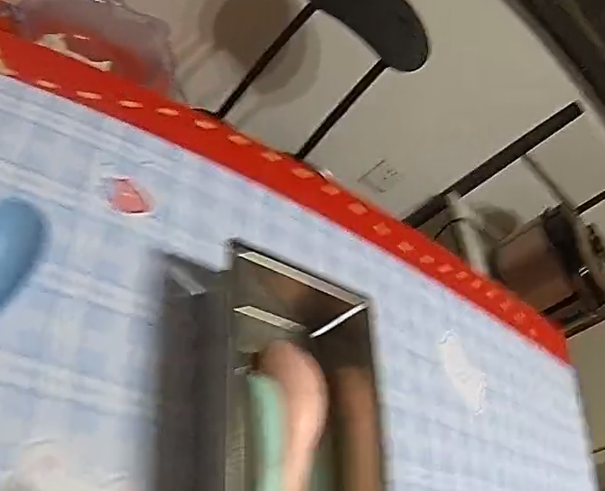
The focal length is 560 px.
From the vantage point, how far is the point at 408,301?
427mm

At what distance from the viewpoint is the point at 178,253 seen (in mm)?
298

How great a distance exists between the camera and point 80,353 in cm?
22.8

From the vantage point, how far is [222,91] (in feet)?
3.962

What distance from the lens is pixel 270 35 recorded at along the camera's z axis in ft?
3.625

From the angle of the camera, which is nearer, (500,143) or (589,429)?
(500,143)

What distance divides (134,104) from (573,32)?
1.277 m

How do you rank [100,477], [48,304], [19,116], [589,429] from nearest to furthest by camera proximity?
[100,477], [48,304], [19,116], [589,429]

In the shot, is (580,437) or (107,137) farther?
(580,437)

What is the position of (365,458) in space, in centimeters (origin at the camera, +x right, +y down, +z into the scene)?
(3.4, 10.5, 26.4)

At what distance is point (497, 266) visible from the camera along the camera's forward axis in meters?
1.336

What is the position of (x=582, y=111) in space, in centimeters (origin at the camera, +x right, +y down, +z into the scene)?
(71.1, -36.8, 126.3)

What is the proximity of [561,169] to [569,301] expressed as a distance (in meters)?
0.406

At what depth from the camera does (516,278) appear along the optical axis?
1.281 meters

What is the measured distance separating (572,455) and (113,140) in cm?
52.4

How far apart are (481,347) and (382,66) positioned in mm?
623

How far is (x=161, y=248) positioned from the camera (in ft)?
0.954

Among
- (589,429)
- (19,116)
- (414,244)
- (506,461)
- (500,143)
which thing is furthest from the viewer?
(589,429)

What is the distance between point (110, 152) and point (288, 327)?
144mm

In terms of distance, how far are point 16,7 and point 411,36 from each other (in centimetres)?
67.3

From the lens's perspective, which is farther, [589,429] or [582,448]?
[589,429]

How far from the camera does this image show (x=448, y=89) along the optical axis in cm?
123.4

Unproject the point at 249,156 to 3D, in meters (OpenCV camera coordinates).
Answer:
(-0.036, -0.063, 0.390)
